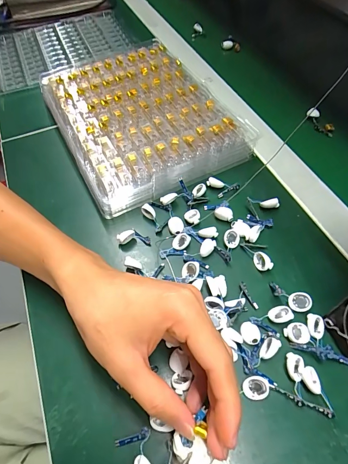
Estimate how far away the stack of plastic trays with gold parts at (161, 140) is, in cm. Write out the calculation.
Endpoints: (91, 195), (252, 126)
Actual size ≈ 22.5 cm
Apparent size = sqrt((252 - 91)^2 + (195 - 126)^2) = 175 px
Focal length ≈ 310 px
Depth = focal length * actual size / apparent size = 310 * 22.5 / 175 = 39.9 cm
